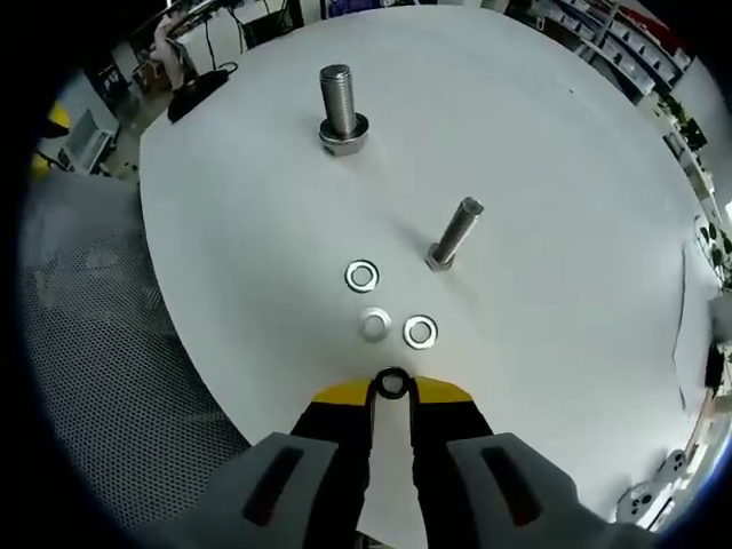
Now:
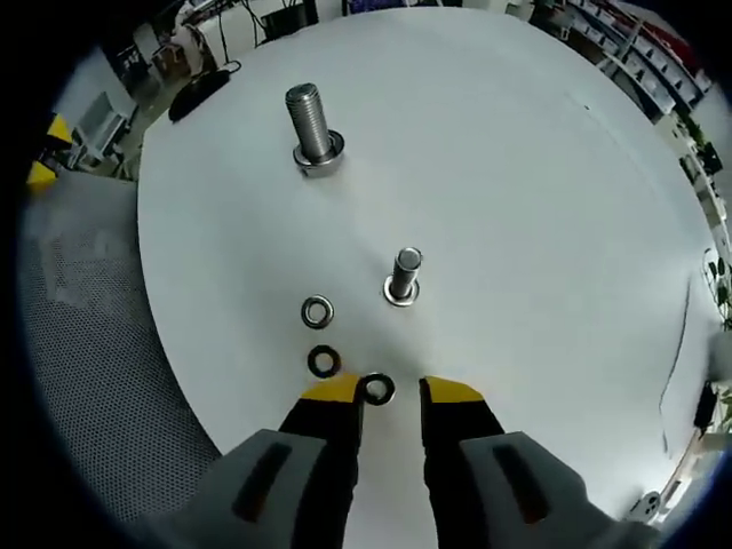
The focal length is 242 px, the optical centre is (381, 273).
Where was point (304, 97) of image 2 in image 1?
[338, 76]
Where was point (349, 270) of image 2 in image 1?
[387, 238]
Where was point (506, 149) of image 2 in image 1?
[508, 130]
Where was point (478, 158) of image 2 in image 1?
[487, 138]
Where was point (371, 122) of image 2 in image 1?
[384, 108]
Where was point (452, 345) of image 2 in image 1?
[491, 302]
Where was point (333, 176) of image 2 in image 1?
[357, 154]
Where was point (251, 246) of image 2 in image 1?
[278, 224]
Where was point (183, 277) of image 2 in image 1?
[200, 265]
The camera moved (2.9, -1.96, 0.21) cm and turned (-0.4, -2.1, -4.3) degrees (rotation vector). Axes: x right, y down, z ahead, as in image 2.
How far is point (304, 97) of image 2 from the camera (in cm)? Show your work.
Same point in image 1: (338, 76)
Lens distortion: too large to triangulate
Estimated depth: about 9.8 cm
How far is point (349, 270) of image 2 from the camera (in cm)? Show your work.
Same point in image 1: (387, 238)
Lens distortion: small
With the camera's turn undone = (387, 238) rotated by (0.4, 2.1, 4.3) degrees = (399, 237)
Shift in x = 399 - 349 = 50 px
Pixels from centre = 399 - 381 = 18 px
Depth = (focal length * move right - pixels from centre * move ahead) / shift = (242 * 2.9 - 18 * 0.21) / 50 = (701.8 - 3.78) / 50 = 698.02 / 50 = 14.0 cm
